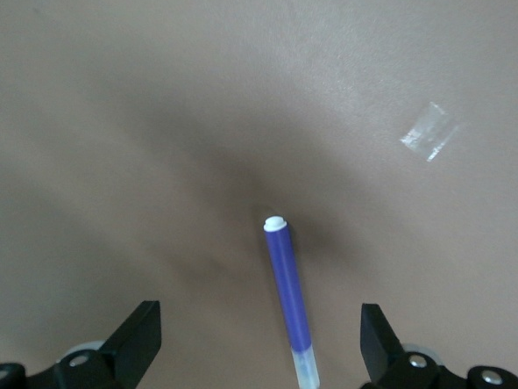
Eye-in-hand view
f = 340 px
(1) To line the tool tip up with the purple pen @ (277, 233), do you move up or down in the image?
Solution: Up
(2) Forward gap along the gripper's pointing direction between gripper tips and the purple pen @ (277, 233)?
Solution: 57 mm
(3) Work out how far left or right the purple pen @ (277, 233) is from the claw.
Solution: 6 mm right
